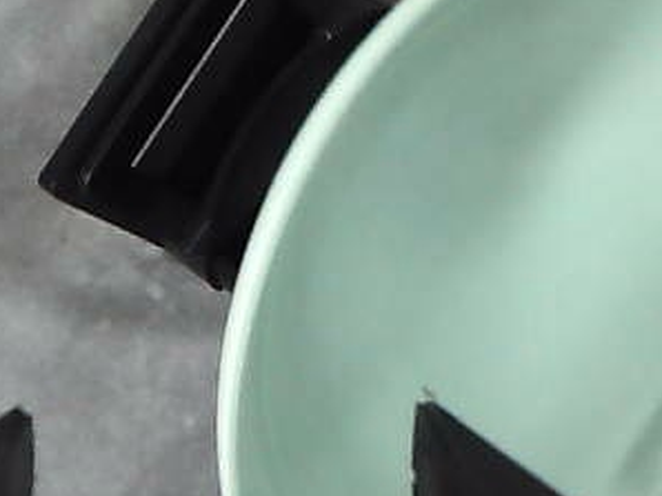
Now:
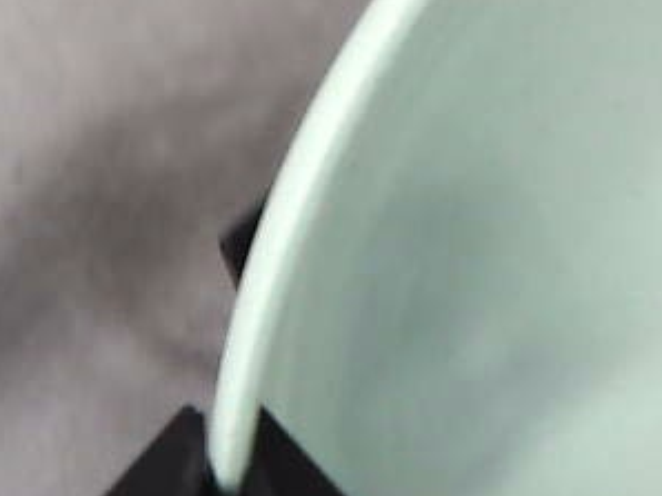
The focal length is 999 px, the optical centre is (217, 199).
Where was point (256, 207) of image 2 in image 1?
[133, 105]
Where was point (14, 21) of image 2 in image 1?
out of view
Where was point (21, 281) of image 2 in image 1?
out of view
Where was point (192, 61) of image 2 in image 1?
out of view
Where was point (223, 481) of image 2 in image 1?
moved
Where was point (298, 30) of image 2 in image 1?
out of view
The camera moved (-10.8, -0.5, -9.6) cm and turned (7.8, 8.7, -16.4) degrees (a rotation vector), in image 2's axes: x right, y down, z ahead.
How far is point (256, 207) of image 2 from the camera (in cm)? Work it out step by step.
Match in image 1: (133, 105)
Lens distortion: small
With the camera's turn undone = (133, 105) rotated by (-7.8, -8.7, 16.4) degrees = (-9, 197)
Parallax in x = -9 - 256 = -265 px
Pixels from centre = -9 - 217 = -226 px
Depth = (focal length * move right - pixels from centre * move ahead) / parallax = (999 * (-10.8) - (-226) * (-9.6)) / (-265) = (-10789.2 - 2169.6) / (-265) = -12958.8 / (-265) = 48.9 cm
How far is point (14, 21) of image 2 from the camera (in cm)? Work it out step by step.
Match in image 1: out of view, so can't triangulate
Estimated depth ~ 58.2 cm
